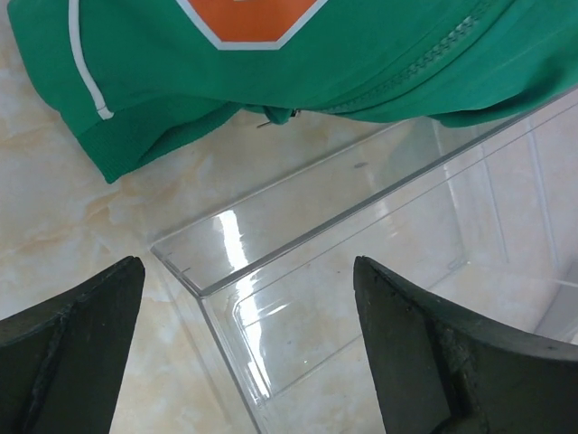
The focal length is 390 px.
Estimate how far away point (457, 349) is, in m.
0.075
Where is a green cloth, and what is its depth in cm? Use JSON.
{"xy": [327, 54], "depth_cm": 15.3}
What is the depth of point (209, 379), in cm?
24.7
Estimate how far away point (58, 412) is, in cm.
8.4
